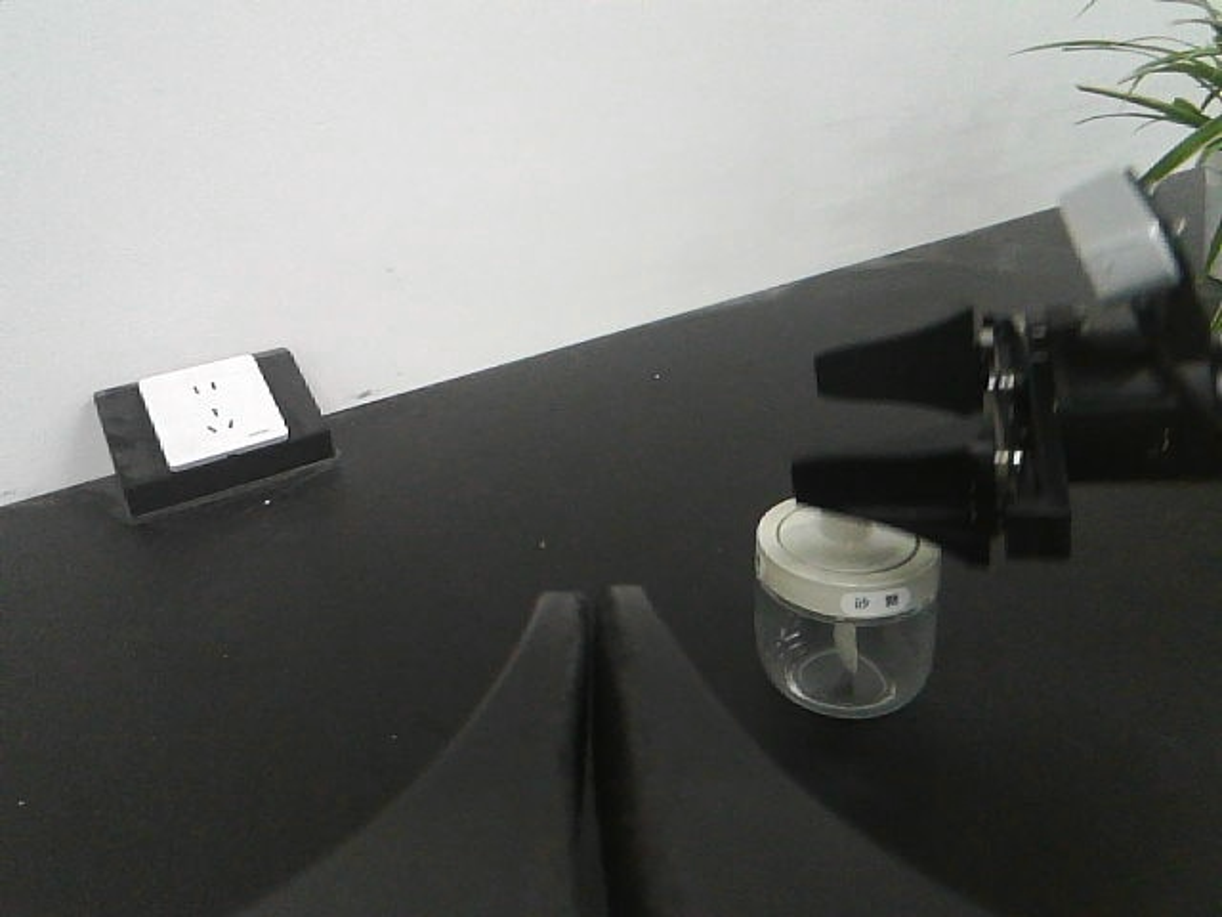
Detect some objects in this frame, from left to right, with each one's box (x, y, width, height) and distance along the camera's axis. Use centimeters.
- white power outlet: [137, 355, 151, 117], 70.3 cm
- clear jar: [754, 501, 185, 217], 38.8 cm
- green potted plant: [1031, 0, 191, 271], 123.1 cm

